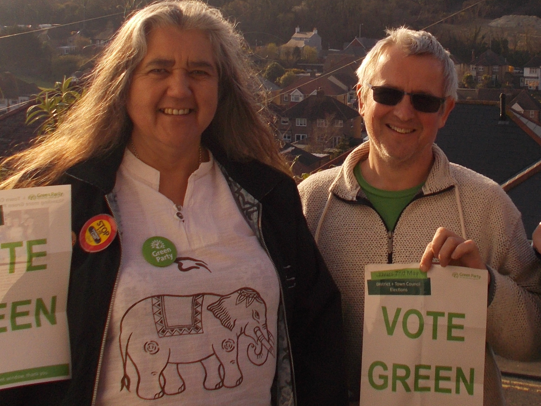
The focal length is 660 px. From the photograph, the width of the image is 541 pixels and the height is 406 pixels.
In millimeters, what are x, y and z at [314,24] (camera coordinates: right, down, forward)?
(2717, -11118, 40414)

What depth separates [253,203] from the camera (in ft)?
7.40

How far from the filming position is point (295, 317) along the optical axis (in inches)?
89.1

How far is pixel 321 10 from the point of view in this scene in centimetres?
4253

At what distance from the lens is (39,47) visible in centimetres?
908

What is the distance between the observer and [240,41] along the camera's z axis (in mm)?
2522

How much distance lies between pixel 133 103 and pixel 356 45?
35843 millimetres

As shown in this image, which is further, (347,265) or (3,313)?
(347,265)

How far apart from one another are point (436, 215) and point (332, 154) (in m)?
11.8

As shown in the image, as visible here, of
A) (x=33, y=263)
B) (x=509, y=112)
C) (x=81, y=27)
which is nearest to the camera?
(x=33, y=263)

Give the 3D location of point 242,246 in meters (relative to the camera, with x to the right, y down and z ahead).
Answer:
(-0.09, 0.14, 2.15)

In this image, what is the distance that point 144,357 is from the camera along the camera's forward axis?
6.42 feet

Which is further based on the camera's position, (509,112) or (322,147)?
(322,147)

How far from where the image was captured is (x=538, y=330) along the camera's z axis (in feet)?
7.56

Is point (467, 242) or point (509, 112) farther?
point (509, 112)

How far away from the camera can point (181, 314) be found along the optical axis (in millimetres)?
1990

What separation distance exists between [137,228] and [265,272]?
0.42m

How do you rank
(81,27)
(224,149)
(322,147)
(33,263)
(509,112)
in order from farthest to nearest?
(322,147) > (509,112) > (81,27) > (224,149) > (33,263)

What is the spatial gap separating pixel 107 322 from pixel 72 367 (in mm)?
156

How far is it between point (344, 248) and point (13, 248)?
3.68ft

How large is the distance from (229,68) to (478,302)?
1220 millimetres

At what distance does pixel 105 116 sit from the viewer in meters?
2.29

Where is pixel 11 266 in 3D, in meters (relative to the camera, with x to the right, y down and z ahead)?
(-0.76, 0.18, 2.03)
